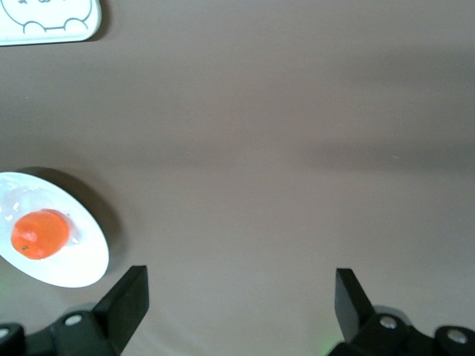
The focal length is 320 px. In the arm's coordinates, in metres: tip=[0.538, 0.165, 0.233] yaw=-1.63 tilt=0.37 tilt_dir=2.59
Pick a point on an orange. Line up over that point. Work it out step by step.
Orange: at (41, 232)
Where the gripper would land: (290, 124)
Gap right in the picture ≈ -0.363 m
Gap up in the picture ≈ -0.173 m
Picture right, in the arm's axes = (cos(yaw), sin(yaw)) = (cos(-1.63), sin(-1.63)) = (-0.059, -0.998)
Picture up, in the arm's axes = (-sin(yaw), cos(yaw)) = (0.998, -0.059)
Move = gap right · picture right + gap up · picture up = -0.363 · (-0.059, -0.998) + (-0.173) · (0.998, -0.059) = (-0.151, 0.372) m
Goal = tip + move = (0.538, 0.165) + (-0.151, 0.372) = (0.387, 0.537) m
Distance to move = √((-0.151)² + 0.372²) = 0.401 m
Lined up to begin with (within 0.02 m)? 0.401 ≥ 0.02, so no
